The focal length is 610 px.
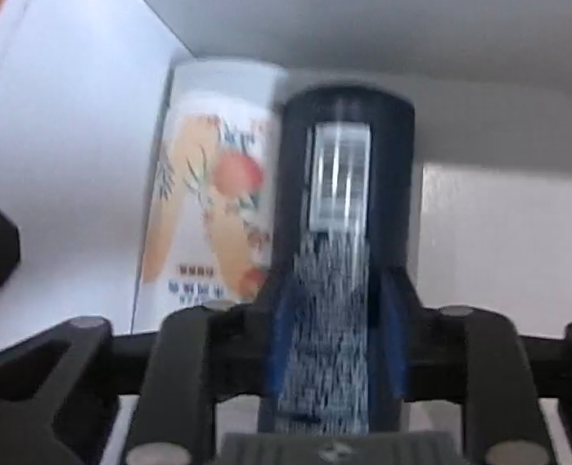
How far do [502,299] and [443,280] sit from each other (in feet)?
0.064

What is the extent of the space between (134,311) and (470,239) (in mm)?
114

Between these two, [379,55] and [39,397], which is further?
[379,55]

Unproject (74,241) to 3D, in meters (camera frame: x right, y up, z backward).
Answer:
(-0.062, -0.004, -0.171)

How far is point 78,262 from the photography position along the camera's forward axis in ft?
0.572

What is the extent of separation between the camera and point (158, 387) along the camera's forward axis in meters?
0.077

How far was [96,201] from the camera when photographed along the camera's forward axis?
179mm

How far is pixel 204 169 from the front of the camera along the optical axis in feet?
0.648

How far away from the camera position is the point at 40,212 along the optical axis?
0.510 feet

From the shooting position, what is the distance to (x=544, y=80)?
0.597ft

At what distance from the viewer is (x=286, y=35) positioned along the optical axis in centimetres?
18.8

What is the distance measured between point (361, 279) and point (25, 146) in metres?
0.093

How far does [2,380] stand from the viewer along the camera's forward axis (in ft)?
0.261

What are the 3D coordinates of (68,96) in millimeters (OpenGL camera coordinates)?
(-61, 36, -159)

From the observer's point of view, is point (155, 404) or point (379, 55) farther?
point (379, 55)

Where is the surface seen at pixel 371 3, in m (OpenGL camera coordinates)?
(0.024, 0.064, -0.163)

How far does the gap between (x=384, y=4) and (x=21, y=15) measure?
0.099 meters

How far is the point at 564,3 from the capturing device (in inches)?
5.57

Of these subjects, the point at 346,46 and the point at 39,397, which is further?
the point at 346,46

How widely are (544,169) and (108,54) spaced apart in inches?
5.57

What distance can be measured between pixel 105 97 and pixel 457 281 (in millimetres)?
121
